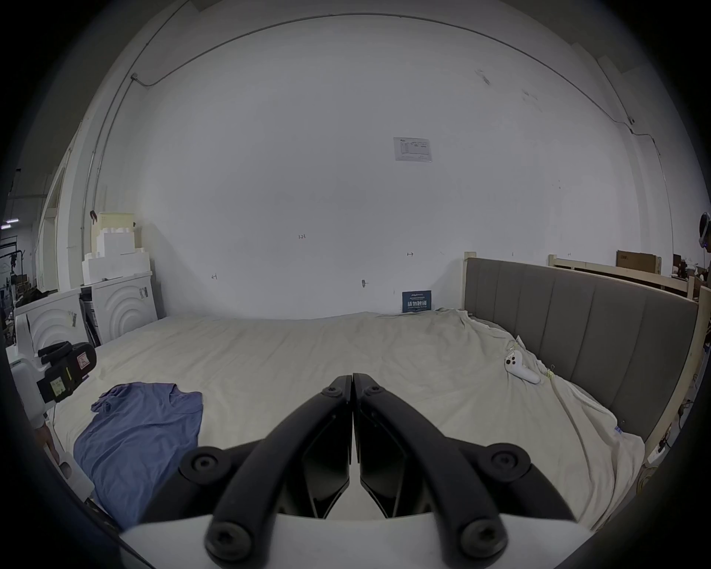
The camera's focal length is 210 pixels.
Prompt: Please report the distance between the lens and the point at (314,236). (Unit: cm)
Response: about 114.8 cm

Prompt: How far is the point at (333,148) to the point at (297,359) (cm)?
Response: about 111.8 cm

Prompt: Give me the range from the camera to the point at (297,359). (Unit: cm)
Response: about 69.0 cm

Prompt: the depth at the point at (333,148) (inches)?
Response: about 41.7 in

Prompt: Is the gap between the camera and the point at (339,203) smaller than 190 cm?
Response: yep

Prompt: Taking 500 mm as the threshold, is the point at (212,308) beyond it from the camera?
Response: yep

